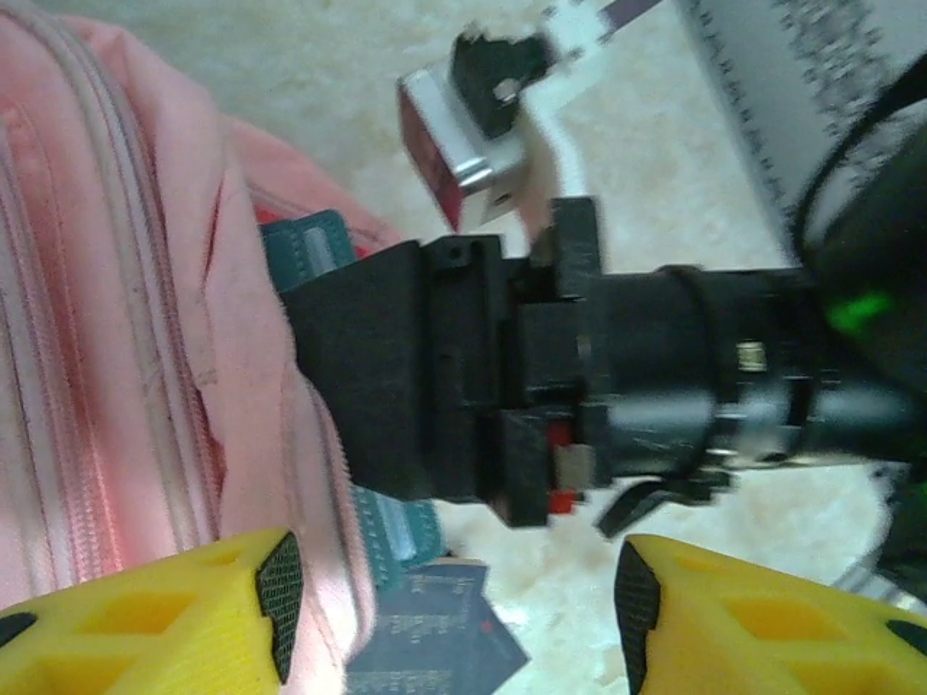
Input: Identify whether the end effector should move up or down in the wrist image to point at the teal book at x=313, y=249. Tell me briefly.
Output: That's a move up.
Input: what's the forward distance to the teal book at x=313, y=249 from the fingertips along the approach axis
A rough figure will do. Tell me briefly.
Output: 9 centimeters in the pointing direction.
Input: Is it a move to the right to line the TCP up with the teal book at x=313, y=249?
Output: No.
